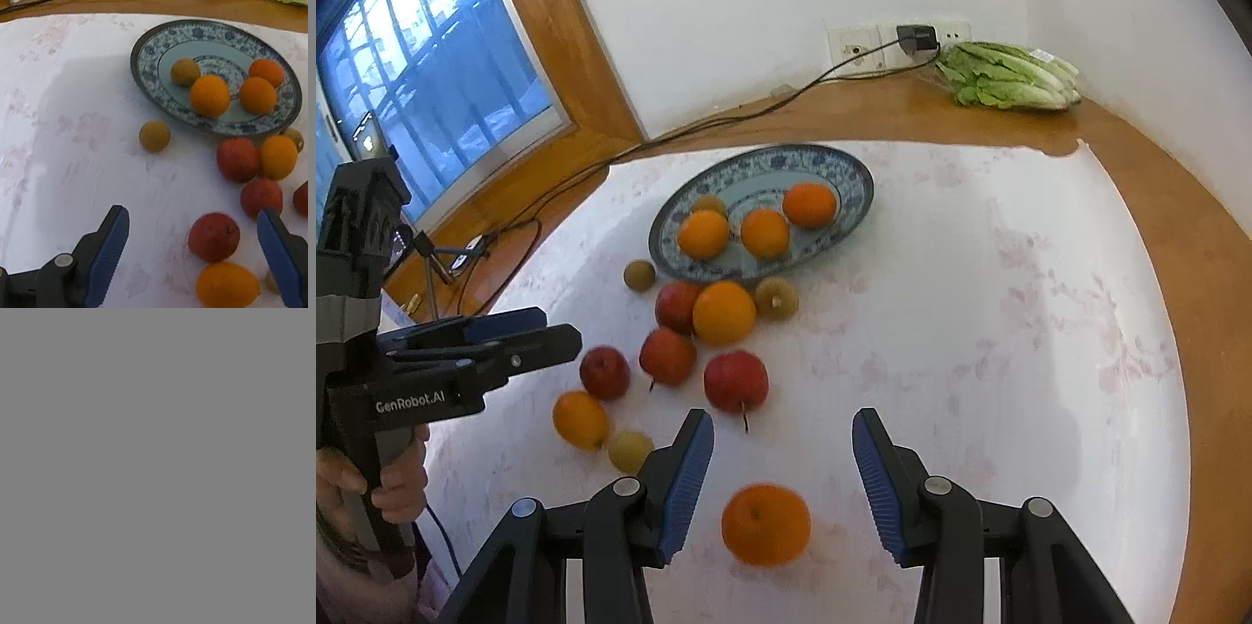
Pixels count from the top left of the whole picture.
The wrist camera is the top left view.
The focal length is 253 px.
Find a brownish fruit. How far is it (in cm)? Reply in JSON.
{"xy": [154, 136], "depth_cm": 18.0}
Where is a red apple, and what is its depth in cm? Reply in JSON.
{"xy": [238, 159], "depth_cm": 17.4}
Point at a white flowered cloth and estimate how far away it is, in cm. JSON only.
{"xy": [38, 153], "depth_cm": 17.0}
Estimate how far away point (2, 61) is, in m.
0.215
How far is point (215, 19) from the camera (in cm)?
33.8
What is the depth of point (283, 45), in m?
0.323
